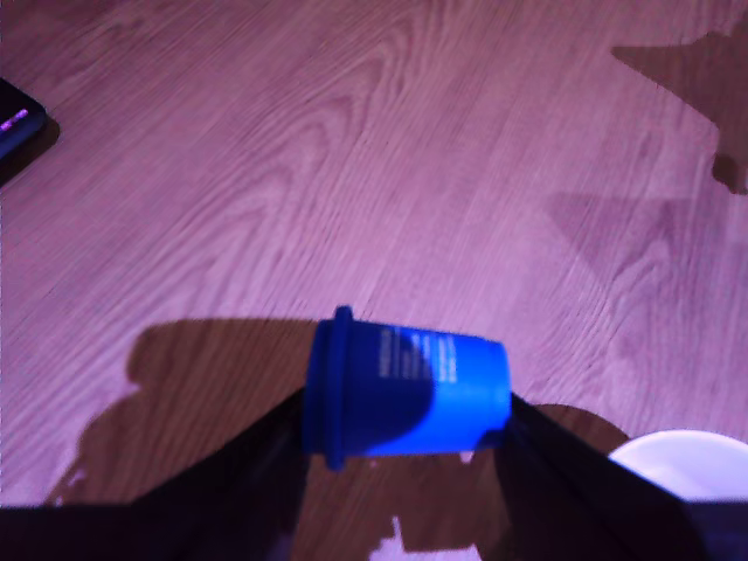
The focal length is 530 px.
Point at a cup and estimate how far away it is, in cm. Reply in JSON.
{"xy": [393, 390], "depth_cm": 10.0}
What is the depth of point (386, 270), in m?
0.264
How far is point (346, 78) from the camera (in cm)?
32.8
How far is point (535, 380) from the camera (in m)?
0.242
